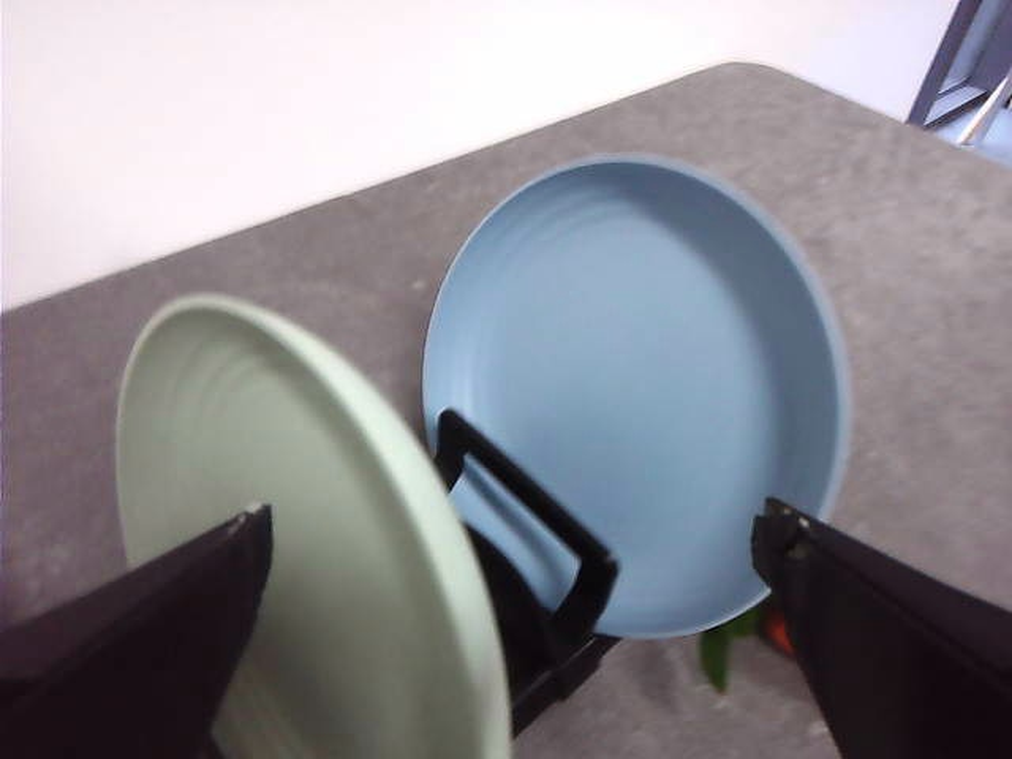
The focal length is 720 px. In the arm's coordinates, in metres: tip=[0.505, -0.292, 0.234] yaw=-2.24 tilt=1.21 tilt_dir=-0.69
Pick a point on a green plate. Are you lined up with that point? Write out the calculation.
Green plate: pixel (373, 657)
Going straight down, the gripper lands at: (504, 712)
Error right in the image ≈ -0.039 m
Error up in the image ≈ 0.023 m
Image right, in the arm's axes = (cos(yaw), sin(yaw)) = (cos(-2.24), sin(-2.24)) = (-0.620, -0.784)
Image up, in the arm's axes = (-sin(yaw), cos(yaw)) = (0.784, -0.620)
Move = error right · image right + error up · image up = -0.039 · (-0.620, -0.784) + 0.023 · (0.784, -0.620) = (0.042, 0.016) m
New position = tip + move = (0.505, -0.292) + (0.042, 0.016) = (0.547, -0.276) m
Length of the move = √(0.042² + 0.016²) = 0.045 m
Lined up (within 0.02 m)? 0.045 ≥ 0.02, so no
